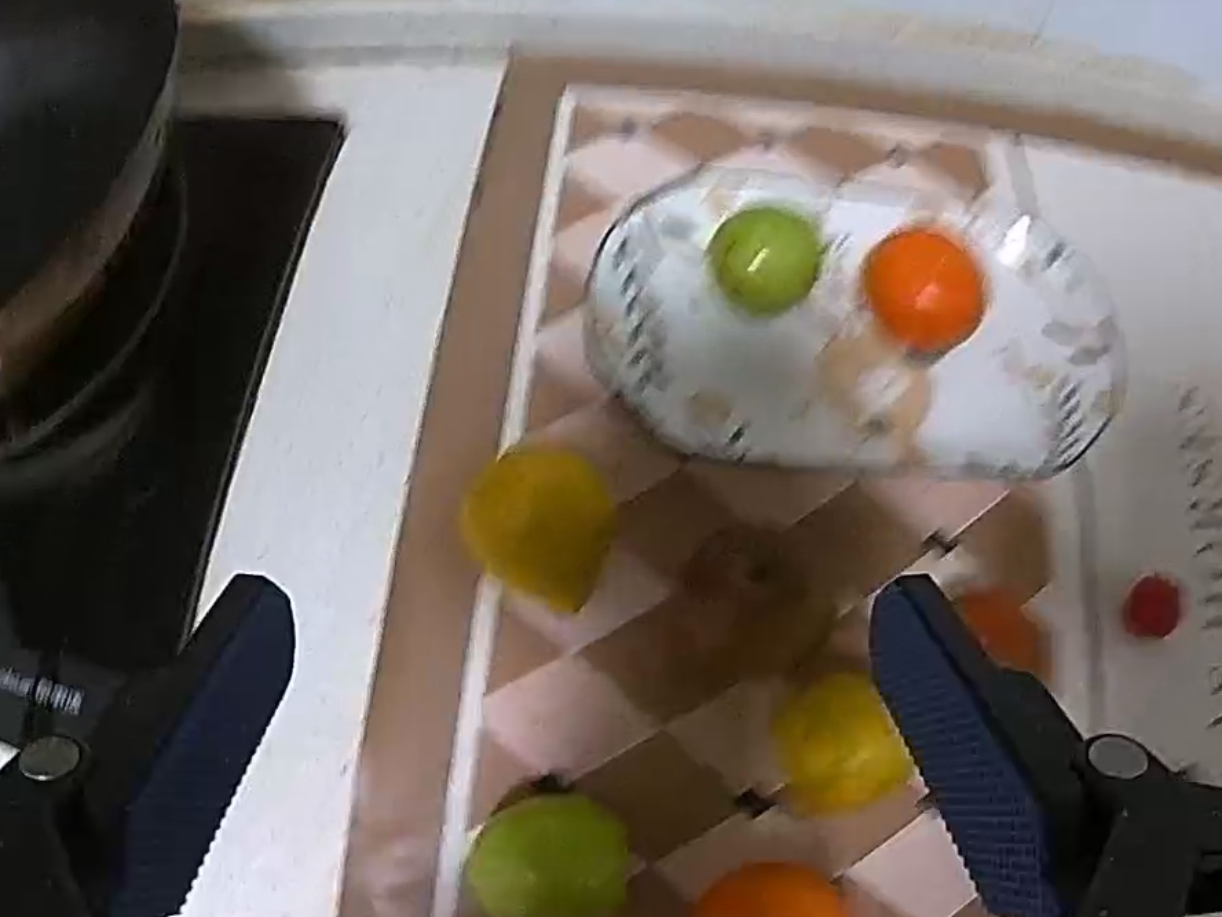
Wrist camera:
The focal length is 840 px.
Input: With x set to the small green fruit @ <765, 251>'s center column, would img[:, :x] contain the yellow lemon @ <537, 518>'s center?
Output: yes
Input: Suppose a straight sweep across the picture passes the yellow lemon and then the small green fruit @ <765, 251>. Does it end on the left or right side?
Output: right
